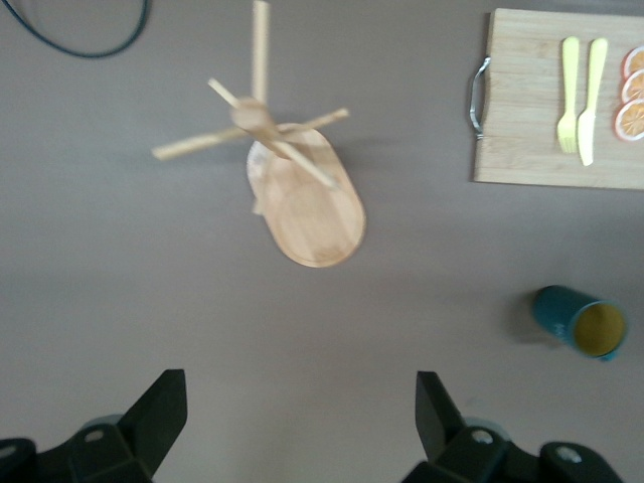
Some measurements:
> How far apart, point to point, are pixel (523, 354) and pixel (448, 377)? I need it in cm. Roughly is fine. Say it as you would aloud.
Thirteen centimetres
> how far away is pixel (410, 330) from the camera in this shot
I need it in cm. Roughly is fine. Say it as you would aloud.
Sixty-two centimetres
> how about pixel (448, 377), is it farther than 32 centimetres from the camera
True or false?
True
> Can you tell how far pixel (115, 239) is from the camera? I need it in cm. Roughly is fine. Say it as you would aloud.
Fifty-nine centimetres
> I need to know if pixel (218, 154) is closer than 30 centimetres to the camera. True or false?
False
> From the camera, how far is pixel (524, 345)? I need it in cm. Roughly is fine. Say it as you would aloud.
Sixty-three centimetres
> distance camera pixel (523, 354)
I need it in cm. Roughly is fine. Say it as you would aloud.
Sixty-three centimetres
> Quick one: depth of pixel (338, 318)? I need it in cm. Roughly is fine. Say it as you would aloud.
Sixty-one centimetres
